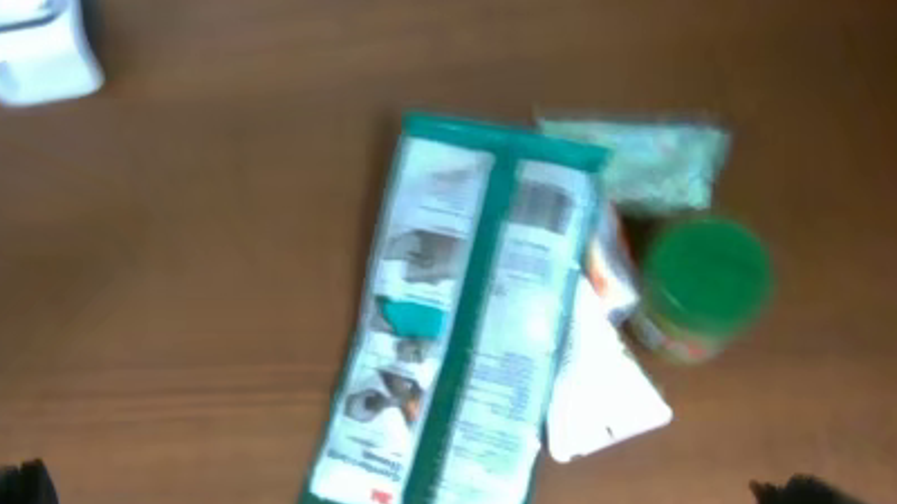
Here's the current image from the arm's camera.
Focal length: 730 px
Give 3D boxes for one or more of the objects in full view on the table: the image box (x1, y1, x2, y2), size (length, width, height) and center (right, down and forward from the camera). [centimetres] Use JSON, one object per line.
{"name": "green-lidded container", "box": [632, 217, 774, 363], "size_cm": [7.1, 6.6, 8.5], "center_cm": [14.8, 3.1, 46.0]}

